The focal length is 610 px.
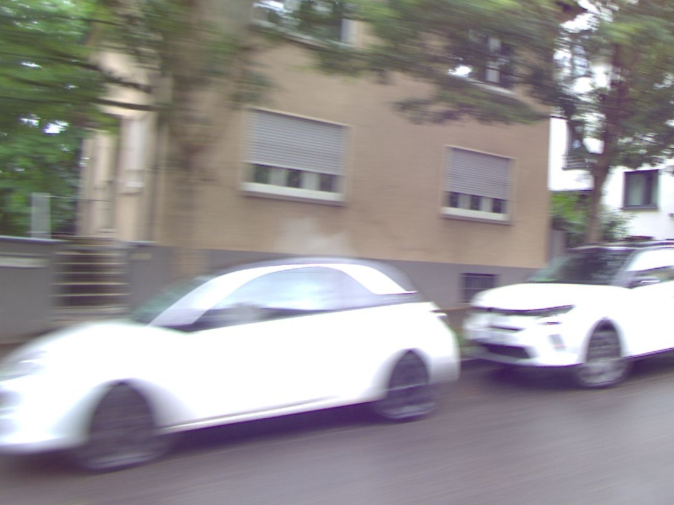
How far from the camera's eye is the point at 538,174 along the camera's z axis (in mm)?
14632

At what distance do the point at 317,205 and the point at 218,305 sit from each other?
7141 mm

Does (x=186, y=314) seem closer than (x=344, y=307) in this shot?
Yes

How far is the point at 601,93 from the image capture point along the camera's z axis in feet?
34.2

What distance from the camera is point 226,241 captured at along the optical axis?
11.2 metres

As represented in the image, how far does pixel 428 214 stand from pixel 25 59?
7887mm

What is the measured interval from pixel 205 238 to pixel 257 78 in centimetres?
415

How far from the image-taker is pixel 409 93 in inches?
416

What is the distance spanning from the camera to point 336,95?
39.5 ft

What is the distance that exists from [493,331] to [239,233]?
19.4 feet

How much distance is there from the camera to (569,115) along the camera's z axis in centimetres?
1001

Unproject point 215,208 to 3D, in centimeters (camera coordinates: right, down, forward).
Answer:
(-211, -77, 1112)

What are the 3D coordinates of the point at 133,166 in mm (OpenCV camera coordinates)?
(-4209, -1752, 13351)

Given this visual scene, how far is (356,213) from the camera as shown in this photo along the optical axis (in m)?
12.4

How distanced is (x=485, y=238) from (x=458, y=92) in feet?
20.6

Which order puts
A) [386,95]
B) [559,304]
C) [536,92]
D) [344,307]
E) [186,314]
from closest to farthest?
[186,314], [344,307], [559,304], [536,92], [386,95]

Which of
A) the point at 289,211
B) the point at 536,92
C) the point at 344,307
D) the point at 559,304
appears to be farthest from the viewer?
the point at 289,211

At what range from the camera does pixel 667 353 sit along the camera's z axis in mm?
7767

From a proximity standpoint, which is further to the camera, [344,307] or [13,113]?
[13,113]

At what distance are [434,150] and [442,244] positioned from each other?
202 centimetres

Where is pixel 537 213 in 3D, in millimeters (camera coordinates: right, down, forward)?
(5014, -927, 14675)

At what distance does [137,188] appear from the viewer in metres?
11.8

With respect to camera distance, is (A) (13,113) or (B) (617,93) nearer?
(A) (13,113)
